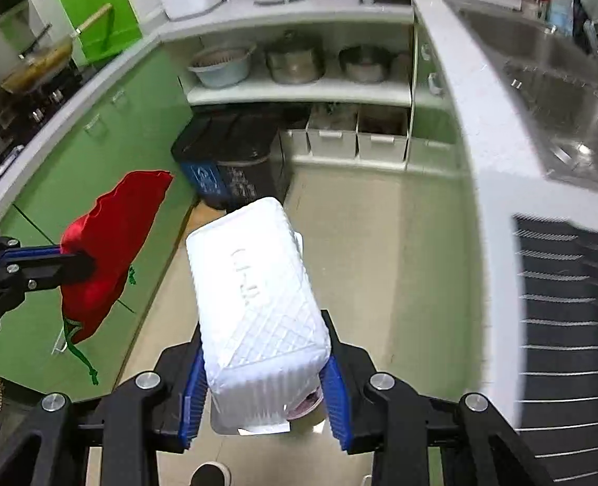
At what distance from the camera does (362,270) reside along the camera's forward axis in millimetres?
1161

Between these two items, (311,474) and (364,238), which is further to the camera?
(364,238)

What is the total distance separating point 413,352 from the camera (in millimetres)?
568

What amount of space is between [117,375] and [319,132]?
126.2 centimetres

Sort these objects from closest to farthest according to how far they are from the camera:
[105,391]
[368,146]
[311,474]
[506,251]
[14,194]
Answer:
1. [506,251]
2. [14,194]
3. [311,474]
4. [105,391]
5. [368,146]

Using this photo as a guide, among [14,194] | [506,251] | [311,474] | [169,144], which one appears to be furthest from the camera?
[169,144]

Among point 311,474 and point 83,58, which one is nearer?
point 311,474

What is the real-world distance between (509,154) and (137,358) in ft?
4.154

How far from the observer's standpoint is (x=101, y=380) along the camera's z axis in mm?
926

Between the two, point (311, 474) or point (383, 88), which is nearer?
point (311, 474)

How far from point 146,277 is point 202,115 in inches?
27.96

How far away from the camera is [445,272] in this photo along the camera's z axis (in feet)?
1.334

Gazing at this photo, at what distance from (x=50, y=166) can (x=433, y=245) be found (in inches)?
35.40

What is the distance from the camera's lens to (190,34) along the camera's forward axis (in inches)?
36.70

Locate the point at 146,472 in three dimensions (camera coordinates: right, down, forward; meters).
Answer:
(-0.028, 0.045, 0.046)

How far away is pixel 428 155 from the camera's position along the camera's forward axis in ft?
2.135

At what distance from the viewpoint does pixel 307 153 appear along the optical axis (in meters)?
1.394

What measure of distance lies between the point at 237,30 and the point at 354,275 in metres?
1.148

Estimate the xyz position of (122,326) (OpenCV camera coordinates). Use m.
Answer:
(-0.641, 0.310, 1.025)

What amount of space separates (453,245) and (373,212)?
947mm

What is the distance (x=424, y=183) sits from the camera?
2.304 feet

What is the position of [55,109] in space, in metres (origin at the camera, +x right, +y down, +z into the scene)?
(-0.713, -0.406, 0.694)

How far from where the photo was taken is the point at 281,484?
772 millimetres
